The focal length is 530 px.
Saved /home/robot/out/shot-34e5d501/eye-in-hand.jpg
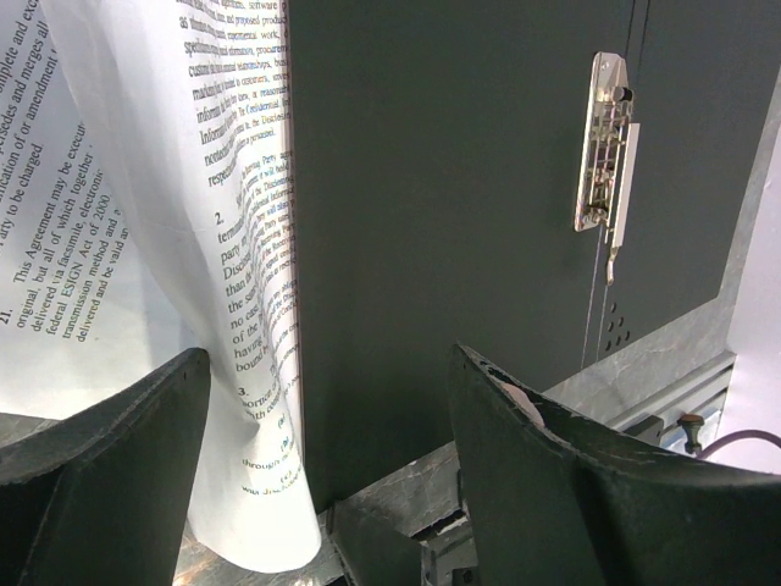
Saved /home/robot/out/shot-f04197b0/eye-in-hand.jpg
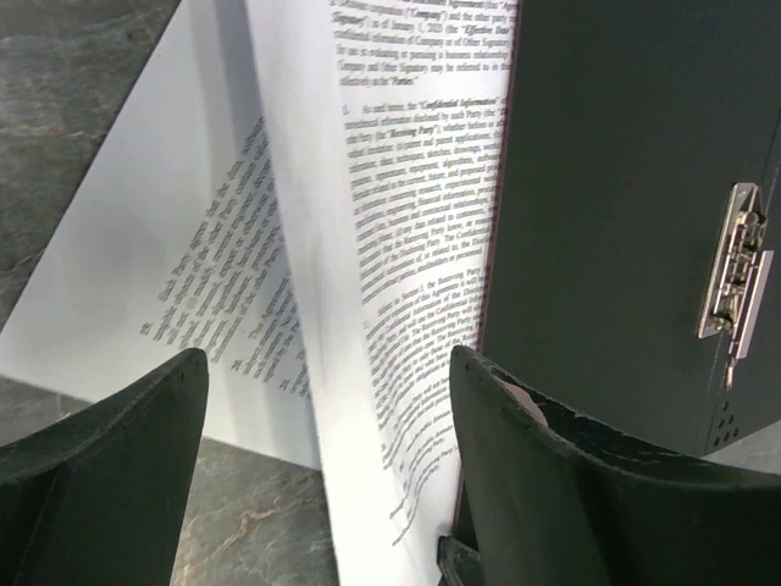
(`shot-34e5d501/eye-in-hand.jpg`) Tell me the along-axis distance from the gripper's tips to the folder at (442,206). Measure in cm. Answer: about 10.2 centimeters
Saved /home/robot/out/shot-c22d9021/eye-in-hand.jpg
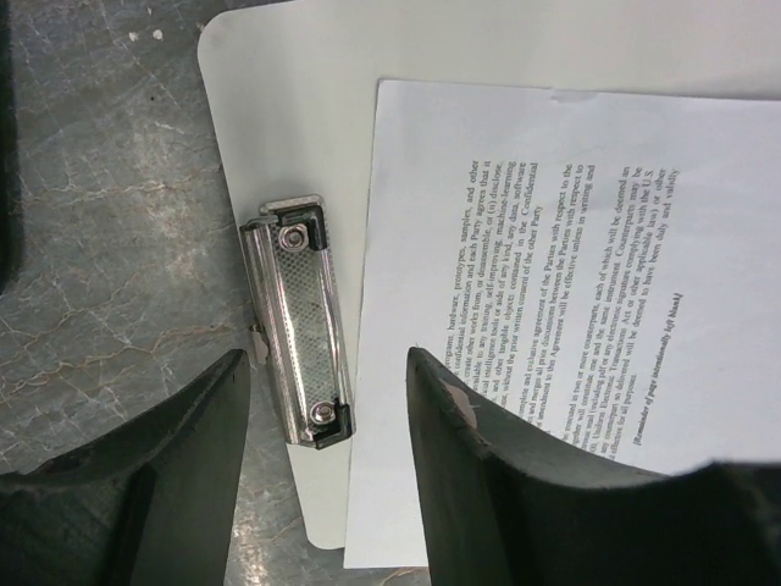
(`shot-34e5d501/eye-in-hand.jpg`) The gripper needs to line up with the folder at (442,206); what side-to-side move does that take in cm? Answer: right by 5.2 centimeters
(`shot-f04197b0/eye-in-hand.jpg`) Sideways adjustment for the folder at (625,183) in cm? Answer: right by 14.7 centimeters
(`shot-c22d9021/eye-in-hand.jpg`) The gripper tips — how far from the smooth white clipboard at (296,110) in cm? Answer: about 8.1 centimeters
